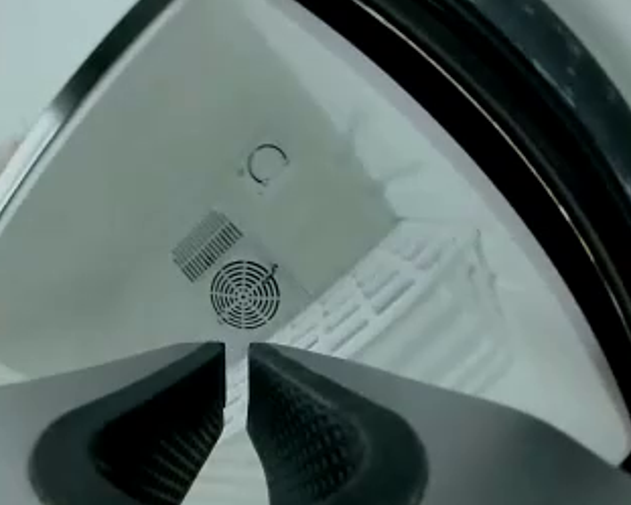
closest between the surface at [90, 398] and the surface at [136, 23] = The surface at [90, 398].
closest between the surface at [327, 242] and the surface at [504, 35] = The surface at [504, 35].
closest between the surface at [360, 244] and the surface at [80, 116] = The surface at [80, 116].
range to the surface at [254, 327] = 36.9 cm.
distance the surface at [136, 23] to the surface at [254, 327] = 33.2 cm.
